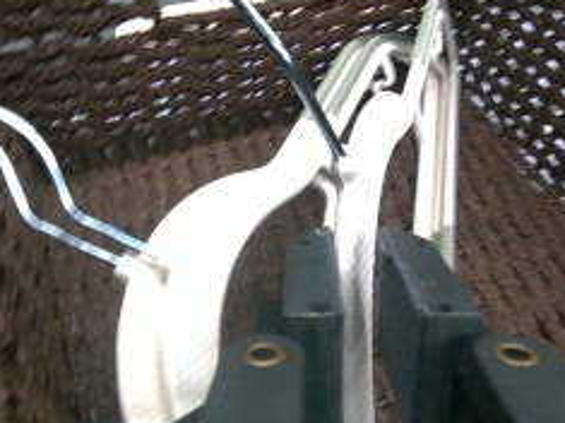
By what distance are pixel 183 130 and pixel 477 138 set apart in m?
0.17

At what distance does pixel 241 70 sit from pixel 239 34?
2.1 cm

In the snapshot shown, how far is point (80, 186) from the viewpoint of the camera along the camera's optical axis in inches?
10.82

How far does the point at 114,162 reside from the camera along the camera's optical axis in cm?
28.4

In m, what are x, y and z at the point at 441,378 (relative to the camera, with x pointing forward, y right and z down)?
(0.077, 0.024, 0.025)

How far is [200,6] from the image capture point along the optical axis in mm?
259

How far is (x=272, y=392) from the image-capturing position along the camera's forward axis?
63 mm

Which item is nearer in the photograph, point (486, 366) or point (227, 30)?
point (486, 366)

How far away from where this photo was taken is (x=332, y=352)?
0.258 ft

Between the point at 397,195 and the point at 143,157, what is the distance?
0.14 metres

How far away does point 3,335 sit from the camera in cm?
15.8

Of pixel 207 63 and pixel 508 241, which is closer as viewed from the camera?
pixel 508 241

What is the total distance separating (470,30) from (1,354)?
282mm

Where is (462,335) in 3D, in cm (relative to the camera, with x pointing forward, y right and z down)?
(7.6, 2.7, 1.9)

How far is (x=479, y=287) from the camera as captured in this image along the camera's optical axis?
239 millimetres

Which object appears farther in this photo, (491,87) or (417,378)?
(491,87)

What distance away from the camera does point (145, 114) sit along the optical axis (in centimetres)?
28.6
